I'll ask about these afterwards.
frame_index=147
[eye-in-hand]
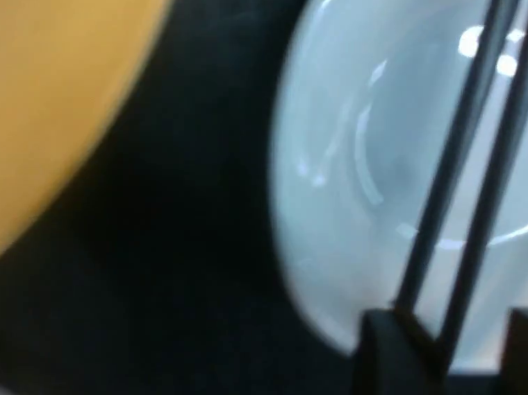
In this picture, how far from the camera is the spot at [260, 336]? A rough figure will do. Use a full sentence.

Relative to the camera, the spot at [260, 336] sits at a depth of 221 mm.

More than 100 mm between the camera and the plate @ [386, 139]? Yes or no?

yes

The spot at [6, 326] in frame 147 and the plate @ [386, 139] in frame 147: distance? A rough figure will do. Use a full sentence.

The Euclidean distance from the spot at [6, 326] in frame 147 to the plate @ [386, 139] in frame 147 measures 142 mm.

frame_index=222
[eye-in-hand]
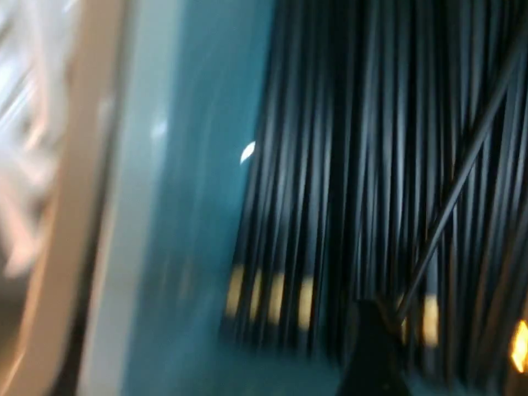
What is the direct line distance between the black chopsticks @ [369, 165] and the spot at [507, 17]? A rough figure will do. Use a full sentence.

distance from the black chopsticks @ [369, 165] to the spot at [507, 17] is roughly 96 mm

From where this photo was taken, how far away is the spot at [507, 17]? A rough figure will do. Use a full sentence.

From where the picture was taken, the spot at [507, 17] is about 235 mm away.

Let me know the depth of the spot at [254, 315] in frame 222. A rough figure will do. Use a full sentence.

The spot at [254, 315] in frame 222 sits 244 mm from the camera.

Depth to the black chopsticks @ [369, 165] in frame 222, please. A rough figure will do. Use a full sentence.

Measured from the camera, the black chopsticks @ [369, 165] in frame 222 is 241 mm away.

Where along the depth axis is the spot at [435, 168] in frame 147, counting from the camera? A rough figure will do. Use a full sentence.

The depth of the spot at [435, 168] in frame 147 is 207 mm.

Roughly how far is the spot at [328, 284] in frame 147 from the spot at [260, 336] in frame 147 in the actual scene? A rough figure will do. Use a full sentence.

The real-world distance between the spot at [328, 284] in frame 147 and the spot at [260, 336] in frame 147 is approximately 43 mm.

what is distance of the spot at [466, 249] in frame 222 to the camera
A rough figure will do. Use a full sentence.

Looking through the camera, the spot at [466, 249] in frame 222 is about 240 mm away.

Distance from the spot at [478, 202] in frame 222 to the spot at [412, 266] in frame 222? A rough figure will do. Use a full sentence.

The spot at [478, 202] in frame 222 lies at a distance from the spot at [412, 266] in frame 222 of about 46 mm.

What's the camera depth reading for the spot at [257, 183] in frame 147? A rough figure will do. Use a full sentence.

In camera coordinates, the spot at [257, 183] in frame 147 has a depth of 209 mm.

